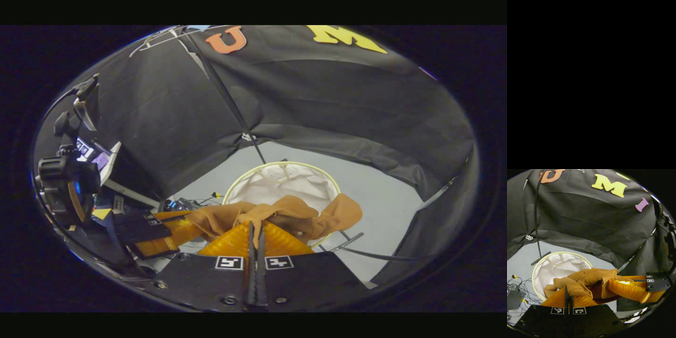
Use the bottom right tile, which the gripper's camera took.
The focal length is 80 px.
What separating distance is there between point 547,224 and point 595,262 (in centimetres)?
74.5

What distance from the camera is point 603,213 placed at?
0.610 metres

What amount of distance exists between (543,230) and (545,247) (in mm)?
253

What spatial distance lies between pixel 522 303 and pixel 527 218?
111.0 centimetres

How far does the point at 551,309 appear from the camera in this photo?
0.175ft

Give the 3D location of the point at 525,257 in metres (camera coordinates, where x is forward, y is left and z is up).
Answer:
(0.631, 0.764, -0.052)

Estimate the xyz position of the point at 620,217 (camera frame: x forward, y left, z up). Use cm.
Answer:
(62.9, -32.0, 39.6)

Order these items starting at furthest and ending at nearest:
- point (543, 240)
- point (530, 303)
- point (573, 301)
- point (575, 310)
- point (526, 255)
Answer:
point (543, 240) > point (526, 255) > point (530, 303) > point (573, 301) > point (575, 310)

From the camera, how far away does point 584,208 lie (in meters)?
0.567

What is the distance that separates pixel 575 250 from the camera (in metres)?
0.899

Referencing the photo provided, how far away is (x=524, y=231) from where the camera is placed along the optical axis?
2.128 feet

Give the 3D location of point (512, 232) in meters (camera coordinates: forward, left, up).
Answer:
(0.466, 0.895, 0.313)

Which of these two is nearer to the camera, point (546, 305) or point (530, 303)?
point (546, 305)

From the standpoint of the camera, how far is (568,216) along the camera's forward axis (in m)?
0.618

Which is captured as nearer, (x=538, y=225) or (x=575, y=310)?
(x=575, y=310)

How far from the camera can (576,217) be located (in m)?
0.639

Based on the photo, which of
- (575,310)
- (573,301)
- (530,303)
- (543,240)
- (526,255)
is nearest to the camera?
(575,310)

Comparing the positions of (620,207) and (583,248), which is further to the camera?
(583,248)

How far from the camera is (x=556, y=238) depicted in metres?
0.805

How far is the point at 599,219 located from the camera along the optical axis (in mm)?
654

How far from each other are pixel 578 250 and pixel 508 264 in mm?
928

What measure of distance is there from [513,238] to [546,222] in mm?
514

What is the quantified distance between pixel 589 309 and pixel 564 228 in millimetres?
810
